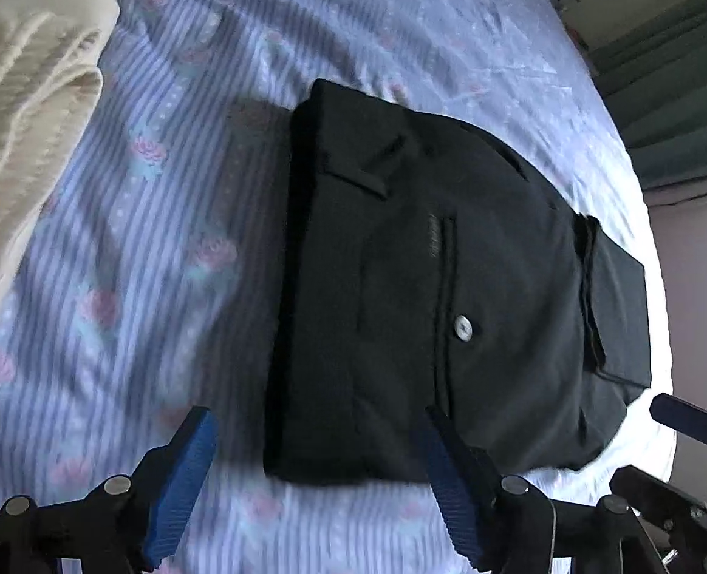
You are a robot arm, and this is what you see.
**Question:** How far is pixel column 319, row 361 away from pixel column 342, row 101?
a. 3 inches b. 9 inches c. 4 inches d. 6 inches
**Answer:** d

**Question:** How far is pixel column 465, row 571 away from pixel column 259, row 346?
a. 5 inches b. 9 inches
**Answer:** b

**Question:** How far is pixel column 227, row 458 away from pixel column 463, row 267?
a. 22 inches b. 15 inches c. 10 inches d. 7 inches
**Answer:** d

**Question:** How far is pixel column 227, row 458 from where the picture was taken?
a. 3 inches b. 4 inches c. 6 inches d. 9 inches
**Answer:** c

**Question:** camera to pixel column 412, row 122 distance pls
a. 9 inches b. 17 inches
**Answer:** a

**Question:** How far back from the lens is pixel column 465, row 571?
a. 3 inches b. 5 inches c. 8 inches d. 4 inches
**Answer:** c

**Question:** depth of pixel column 259, row 346
a. 7 inches b. 13 inches
**Answer:** a

